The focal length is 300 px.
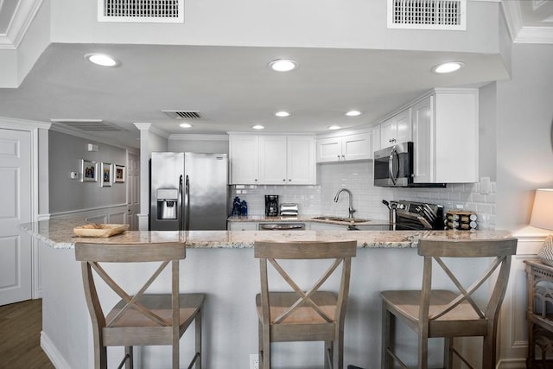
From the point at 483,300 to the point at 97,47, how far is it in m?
2.83

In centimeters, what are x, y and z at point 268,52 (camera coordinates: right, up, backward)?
(-5, 73, -168)

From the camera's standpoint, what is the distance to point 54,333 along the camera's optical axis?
7.58ft

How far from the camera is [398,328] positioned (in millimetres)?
1974

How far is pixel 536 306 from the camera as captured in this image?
211 cm

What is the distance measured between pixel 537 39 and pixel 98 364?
3.31m

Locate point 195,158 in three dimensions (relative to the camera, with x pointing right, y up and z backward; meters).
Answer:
(-1.02, 0.33, -3.82)

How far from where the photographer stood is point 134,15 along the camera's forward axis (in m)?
1.55

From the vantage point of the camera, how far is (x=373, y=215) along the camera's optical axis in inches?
166

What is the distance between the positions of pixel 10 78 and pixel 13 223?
210 centimetres

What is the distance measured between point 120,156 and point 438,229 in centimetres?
548

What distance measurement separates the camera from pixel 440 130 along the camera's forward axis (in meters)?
2.38

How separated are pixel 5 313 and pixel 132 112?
2557mm

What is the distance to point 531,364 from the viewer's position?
6.73 feet

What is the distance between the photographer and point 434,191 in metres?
2.97

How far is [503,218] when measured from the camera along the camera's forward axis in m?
2.19

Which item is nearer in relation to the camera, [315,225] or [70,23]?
[70,23]

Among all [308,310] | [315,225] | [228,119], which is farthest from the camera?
[315,225]

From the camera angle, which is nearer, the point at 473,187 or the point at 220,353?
the point at 220,353

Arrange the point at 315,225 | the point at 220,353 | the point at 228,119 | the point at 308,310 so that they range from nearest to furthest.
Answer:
1. the point at 308,310
2. the point at 220,353
3. the point at 228,119
4. the point at 315,225

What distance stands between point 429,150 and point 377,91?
2.10 feet

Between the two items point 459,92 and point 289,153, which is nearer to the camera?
point 459,92

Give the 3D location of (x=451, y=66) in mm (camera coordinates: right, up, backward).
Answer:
(1093, 739, -1892)
